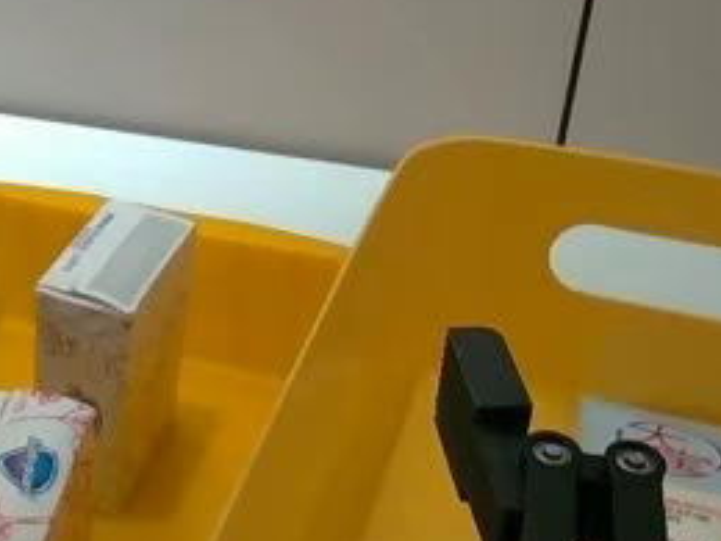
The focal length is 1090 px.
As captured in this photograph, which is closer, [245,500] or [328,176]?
[245,500]

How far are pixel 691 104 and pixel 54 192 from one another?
13.20 inches

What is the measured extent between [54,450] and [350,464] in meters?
0.149

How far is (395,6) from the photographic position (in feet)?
1.952

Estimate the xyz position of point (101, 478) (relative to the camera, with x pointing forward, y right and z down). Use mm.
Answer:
(397, -96, 77)

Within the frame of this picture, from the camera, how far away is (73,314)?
1.162 ft

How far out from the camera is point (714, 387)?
46.8cm

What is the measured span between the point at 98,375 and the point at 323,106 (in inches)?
12.06

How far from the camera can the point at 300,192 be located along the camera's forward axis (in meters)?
0.626

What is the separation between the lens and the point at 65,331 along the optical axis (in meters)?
0.359

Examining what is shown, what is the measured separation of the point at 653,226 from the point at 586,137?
0.657 ft

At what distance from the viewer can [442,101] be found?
622mm

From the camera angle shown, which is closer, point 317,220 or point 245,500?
point 245,500

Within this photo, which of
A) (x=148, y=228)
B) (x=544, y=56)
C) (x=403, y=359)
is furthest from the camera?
(x=544, y=56)

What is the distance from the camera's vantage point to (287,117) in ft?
2.111

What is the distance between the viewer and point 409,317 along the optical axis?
17.81 inches

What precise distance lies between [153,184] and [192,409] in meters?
0.195

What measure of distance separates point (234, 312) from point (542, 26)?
0.241m

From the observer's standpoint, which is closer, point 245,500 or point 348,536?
point 245,500

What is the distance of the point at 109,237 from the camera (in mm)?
380

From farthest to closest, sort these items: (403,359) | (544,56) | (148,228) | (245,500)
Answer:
(544,56)
(403,359)
(148,228)
(245,500)

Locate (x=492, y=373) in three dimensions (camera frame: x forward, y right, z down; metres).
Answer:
(0.174, 0.019, 0.016)

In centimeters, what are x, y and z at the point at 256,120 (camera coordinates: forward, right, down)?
(64.8, -6.3, -8.9)
